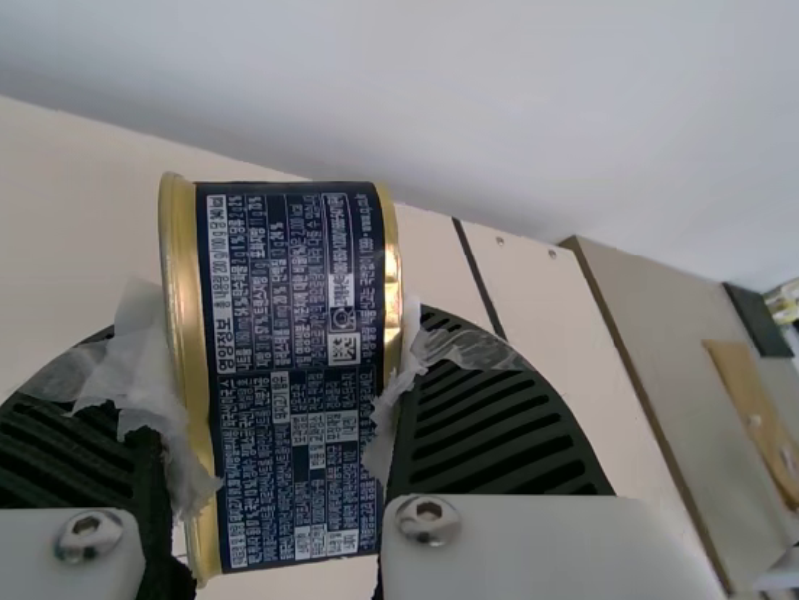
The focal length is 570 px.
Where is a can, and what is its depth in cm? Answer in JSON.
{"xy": [282, 270], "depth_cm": 10.8}
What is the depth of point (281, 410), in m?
0.113
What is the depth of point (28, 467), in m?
0.084
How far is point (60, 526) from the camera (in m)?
0.068
